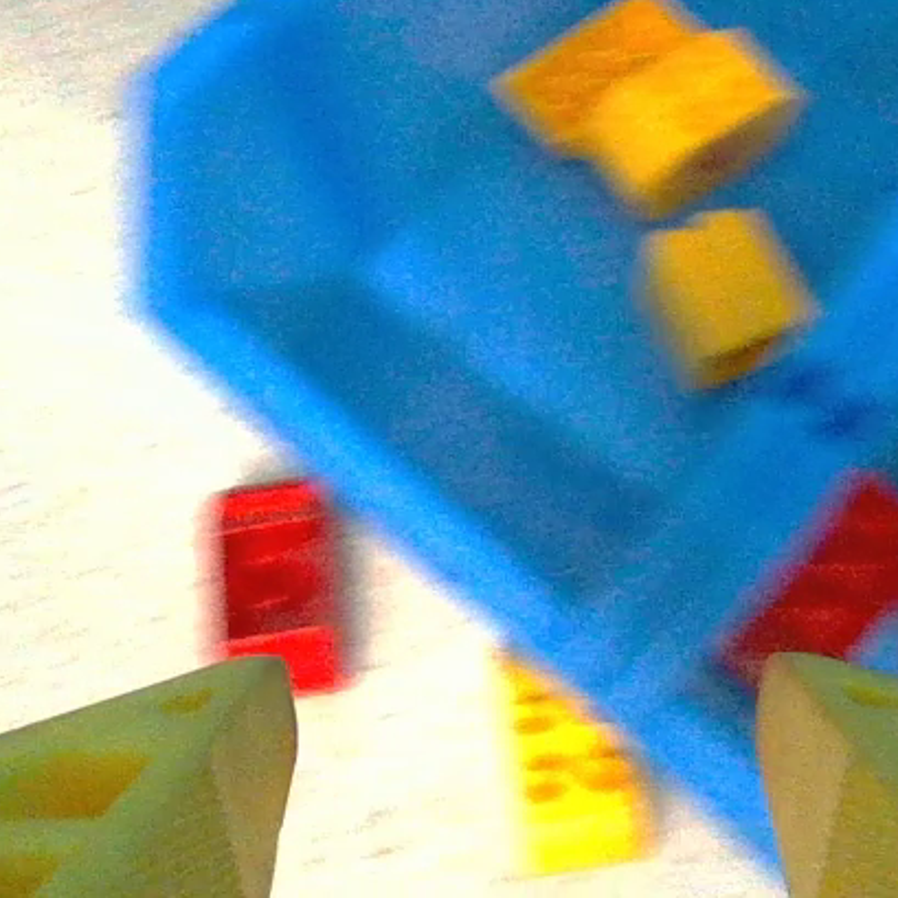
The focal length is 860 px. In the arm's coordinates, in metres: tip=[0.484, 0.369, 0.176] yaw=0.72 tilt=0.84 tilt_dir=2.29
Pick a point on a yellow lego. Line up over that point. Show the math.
Yellow lego: at (571, 767)
Spot straight below the gripper: (525, 715)
Offset right in the picture: about 0.011 m
Offset up in the picture: about -0.013 m
Picture right, in the arm's axes = (cos(yaw), sin(yaw)) = (cos(0.72), sin(0.72)) = (0.752, 0.659)
Picture up, in the arm's axes = (-sin(yaw), cos(yaw)) = (-0.659, 0.752)
Move = offset right * picture right + offset up * picture up = 0.011 * (0.752, 0.659) + (-0.013) * (-0.659, 0.752) = (0.017, -0.003) m
New position = tip + move = (0.484, 0.369) + (0.017, -0.003) = (0.501, 0.366) m
Distance to move = sqrt(0.017^2 + (-0.003)^2) = 0.017 m
Lined up to begin with (within 0.02 m)? 0.017 < 0.02, so yes
